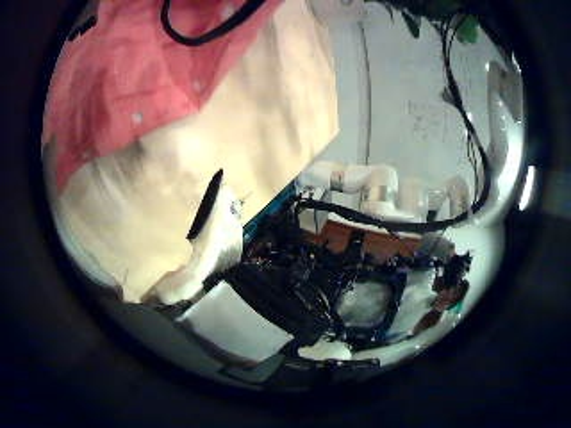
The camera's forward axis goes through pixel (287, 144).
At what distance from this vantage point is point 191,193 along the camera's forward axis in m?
0.155

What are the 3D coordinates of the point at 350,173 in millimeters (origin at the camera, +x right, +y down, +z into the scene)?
(187, 88, 375)

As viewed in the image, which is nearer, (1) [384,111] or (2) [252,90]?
(2) [252,90]

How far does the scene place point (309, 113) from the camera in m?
0.416

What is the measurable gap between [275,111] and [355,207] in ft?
5.152

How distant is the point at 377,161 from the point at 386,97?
1.848 ft

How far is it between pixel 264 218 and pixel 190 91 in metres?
0.360

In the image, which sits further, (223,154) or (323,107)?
(323,107)

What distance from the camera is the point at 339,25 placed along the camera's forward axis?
787 millimetres

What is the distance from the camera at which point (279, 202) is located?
0.406 meters

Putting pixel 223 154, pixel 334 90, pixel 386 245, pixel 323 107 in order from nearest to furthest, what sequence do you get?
1. pixel 223 154
2. pixel 323 107
3. pixel 334 90
4. pixel 386 245

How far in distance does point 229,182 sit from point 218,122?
0.098 meters

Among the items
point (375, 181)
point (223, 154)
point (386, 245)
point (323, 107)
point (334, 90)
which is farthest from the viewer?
point (386, 245)

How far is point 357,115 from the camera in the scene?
1.022 m

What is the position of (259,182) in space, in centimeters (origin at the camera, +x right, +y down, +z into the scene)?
(-5.7, 7.8, 26.4)

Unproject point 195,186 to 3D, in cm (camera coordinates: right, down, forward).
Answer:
(-12.8, 5.8, 15.9)

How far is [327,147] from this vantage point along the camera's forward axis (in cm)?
127.5

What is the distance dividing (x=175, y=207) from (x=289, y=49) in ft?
1.328

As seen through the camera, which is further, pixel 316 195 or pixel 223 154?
pixel 316 195

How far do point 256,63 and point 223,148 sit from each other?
0.167 meters

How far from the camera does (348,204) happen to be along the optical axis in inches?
55.42

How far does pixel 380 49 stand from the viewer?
0.724 metres

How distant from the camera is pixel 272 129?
282mm
